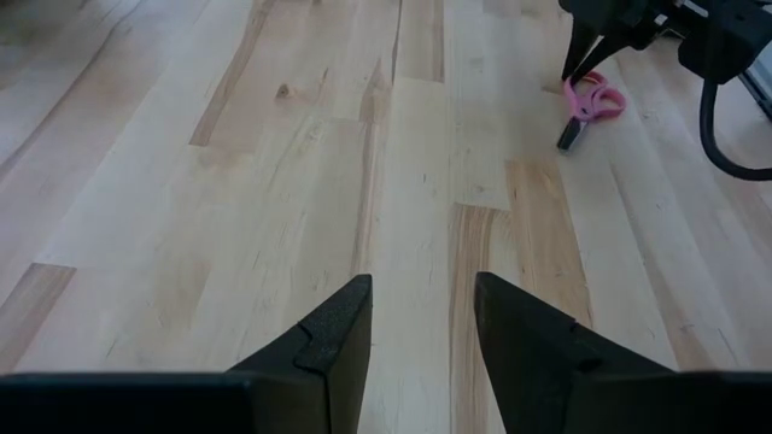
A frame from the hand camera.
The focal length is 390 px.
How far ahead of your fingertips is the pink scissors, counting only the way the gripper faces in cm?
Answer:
25.7
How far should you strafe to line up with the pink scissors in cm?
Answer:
right: 17.2
